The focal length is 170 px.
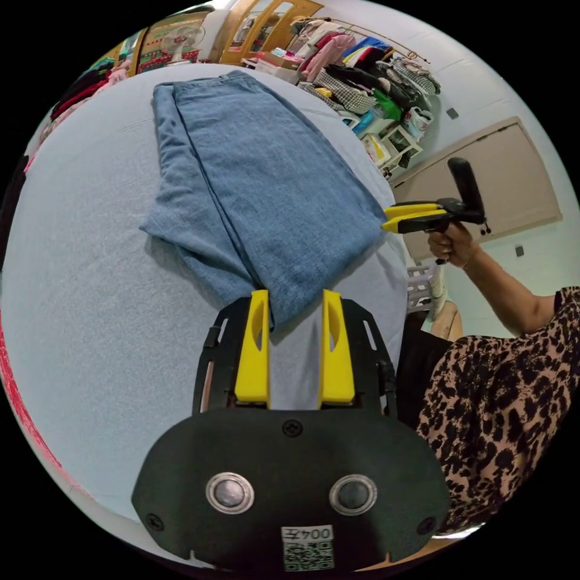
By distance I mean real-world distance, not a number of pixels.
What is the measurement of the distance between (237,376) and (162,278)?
0.145 m

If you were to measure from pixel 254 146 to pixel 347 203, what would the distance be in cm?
17.2

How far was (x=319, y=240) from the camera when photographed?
20.2cm

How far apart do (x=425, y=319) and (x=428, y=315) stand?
10.6cm

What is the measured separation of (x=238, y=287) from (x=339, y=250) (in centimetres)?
13.4

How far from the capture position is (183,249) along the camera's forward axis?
140mm

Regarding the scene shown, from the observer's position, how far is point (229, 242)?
0.549ft

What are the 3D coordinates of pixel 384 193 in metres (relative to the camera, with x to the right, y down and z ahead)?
(0.224, -0.250, 0.335)

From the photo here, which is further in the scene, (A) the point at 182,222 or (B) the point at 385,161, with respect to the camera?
(B) the point at 385,161

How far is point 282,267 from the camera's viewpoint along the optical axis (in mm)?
179

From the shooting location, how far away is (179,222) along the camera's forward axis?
137 mm

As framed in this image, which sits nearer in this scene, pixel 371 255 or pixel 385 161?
pixel 371 255

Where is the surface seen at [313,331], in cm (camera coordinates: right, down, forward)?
(2.7, 4.6, 21.6)

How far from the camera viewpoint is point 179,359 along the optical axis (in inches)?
5.67

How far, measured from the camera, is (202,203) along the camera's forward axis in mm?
153

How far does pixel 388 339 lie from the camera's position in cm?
27.2

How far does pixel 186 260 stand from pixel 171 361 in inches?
4.04

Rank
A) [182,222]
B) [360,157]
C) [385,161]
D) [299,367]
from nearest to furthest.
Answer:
[182,222]
[299,367]
[360,157]
[385,161]

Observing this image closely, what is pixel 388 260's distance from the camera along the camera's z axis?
29.5 cm

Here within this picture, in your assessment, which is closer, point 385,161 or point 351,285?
point 351,285

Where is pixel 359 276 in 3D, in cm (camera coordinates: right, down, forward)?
(10.4, -3.1, 25.4)

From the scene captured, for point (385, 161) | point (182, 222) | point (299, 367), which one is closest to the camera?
point (182, 222)

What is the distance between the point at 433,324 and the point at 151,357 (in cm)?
168.7
